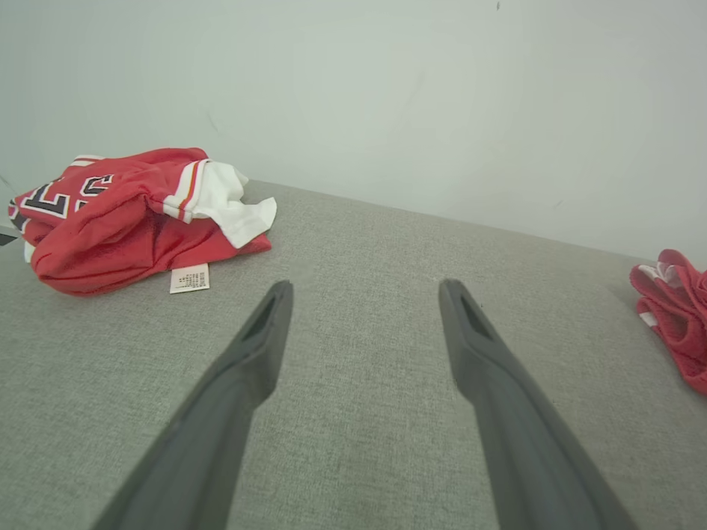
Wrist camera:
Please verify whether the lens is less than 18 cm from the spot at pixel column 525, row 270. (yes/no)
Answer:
no
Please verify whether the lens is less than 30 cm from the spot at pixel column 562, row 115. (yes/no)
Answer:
no
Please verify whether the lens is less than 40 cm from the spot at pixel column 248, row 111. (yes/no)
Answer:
no
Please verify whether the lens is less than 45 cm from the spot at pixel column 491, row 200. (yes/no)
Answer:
no
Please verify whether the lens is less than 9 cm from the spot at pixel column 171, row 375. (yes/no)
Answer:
no
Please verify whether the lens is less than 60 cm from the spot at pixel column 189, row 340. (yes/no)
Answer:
yes
